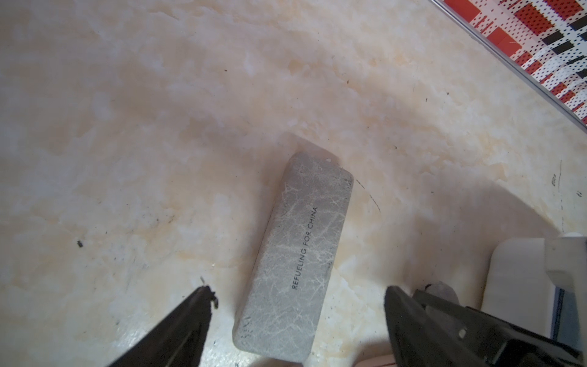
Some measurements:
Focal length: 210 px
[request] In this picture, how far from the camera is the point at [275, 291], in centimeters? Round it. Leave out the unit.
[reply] 17
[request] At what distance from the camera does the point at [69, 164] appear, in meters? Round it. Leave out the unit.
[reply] 0.16
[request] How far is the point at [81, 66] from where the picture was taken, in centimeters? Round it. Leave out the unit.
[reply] 17
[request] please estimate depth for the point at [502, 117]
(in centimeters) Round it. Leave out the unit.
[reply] 34
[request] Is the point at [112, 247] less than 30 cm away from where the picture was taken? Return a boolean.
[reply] True
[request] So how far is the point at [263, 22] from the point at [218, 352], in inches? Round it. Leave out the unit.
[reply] 12
